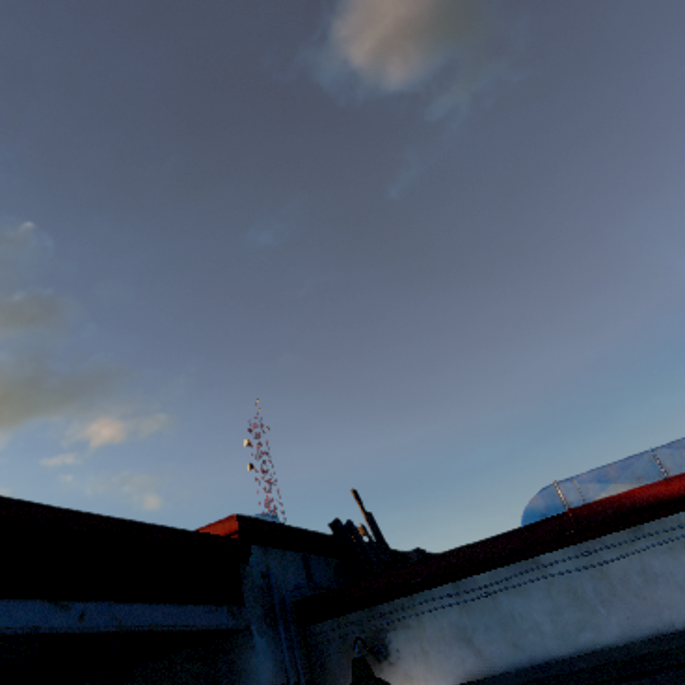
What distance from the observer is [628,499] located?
209 inches

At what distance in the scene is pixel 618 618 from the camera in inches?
201

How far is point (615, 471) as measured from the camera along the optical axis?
6.64 meters

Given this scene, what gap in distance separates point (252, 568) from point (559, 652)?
280 cm

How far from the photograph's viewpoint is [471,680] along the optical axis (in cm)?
540

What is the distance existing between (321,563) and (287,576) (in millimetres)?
856

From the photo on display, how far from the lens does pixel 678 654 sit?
5.01 meters

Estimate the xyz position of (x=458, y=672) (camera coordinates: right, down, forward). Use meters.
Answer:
(0.98, 2.93, 5.46)

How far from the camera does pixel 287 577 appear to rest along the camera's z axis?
21.1 ft

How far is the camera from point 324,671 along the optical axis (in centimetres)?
598

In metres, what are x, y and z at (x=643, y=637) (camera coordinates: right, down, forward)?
(2.31, 2.32, 5.00)

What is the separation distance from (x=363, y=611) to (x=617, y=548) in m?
2.41

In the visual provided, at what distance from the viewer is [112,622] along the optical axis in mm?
4128

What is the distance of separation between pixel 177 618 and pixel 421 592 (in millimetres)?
2361

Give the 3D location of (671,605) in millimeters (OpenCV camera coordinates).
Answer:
(2518, 2064, 4995)

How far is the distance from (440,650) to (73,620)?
10.9ft

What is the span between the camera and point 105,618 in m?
4.08
